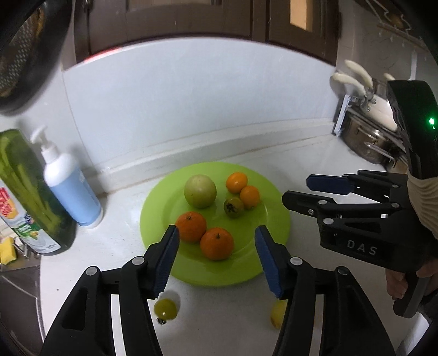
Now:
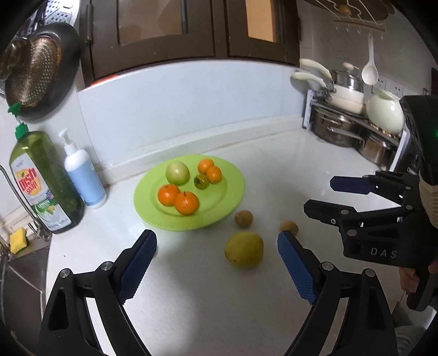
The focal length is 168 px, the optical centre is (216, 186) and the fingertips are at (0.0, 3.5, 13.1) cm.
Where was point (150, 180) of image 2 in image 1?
[163, 193]
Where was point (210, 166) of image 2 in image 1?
[245, 185]
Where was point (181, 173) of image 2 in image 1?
[206, 192]
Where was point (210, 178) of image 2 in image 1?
[245, 202]
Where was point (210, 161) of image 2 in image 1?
[243, 177]
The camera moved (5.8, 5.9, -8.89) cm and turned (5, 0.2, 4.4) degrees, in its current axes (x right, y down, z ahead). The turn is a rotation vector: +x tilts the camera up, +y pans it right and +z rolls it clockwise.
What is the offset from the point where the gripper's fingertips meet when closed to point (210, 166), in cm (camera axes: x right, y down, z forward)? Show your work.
In image 1: (245, 185)
Lens distortion: small
Corrected for the turn = (245, 185) rotated by (-5, -0.2, -4.4) degrees = (245, 197)
Shift in x = 245 - 210 = 35 px
Pixels from centre = 245 - 216 = 29 px
Depth = (focal length * move right - pixels from centre * move ahead) / shift = (168 * 5.8 - 29 * (-8.89)) / 35 = (974.4 - (-257.81)) / 35 = 1232.21 / 35 = 35.2 cm
Right of the camera = (x - centre x) * depth / focal length = (210 - 216) * 35.2 / 168 = -1.3 cm
Down from the camera = (y - centre y) * depth / focal length = (166 - 186) * 35.2 / 168 = -4.2 cm
From the fingertips = (right, down, depth) - fingertips = (-1.3, -4.2, 35.2) - (0.0, 3.5, 13.1) = (-1.3, -7.7, 22.1) cm
Is that point where the fingertips would close? no
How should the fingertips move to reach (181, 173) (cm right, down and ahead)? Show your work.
In image 1: (206, 192)
Lens distortion: small
Corrected for the turn = (206, 192) rotated by (-5, -0.2, -4.4) degrees = (206, 208)
Shift in y = 208 - 173 = 35 px
Pixels from centre = 208 - 186 = 22 px
Depth = (focal length * move down - pixels from centre * move ahead) / shift = (168 * 5.9 - 22 * (-8.89)) / 35 = (991.2 - (-195.58)) / 35 = 1186.78 / 35 = 33.9 cm
Right of the camera = (x - centre x) * depth / focal length = (181 - 216) * 33.9 / 168 = -7.1 cm
Down from the camera = (y - centre y) * depth / focal length = (173 - 186) * 33.9 / 168 = -2.6 cm
From the fingertips = (right, down, depth) - fingertips = (-7.1, -2.6, 33.9) - (0.0, 3.5, 13.1) = (-7.1, -6.1, 20.8) cm
Is that point where the fingertips would close? no
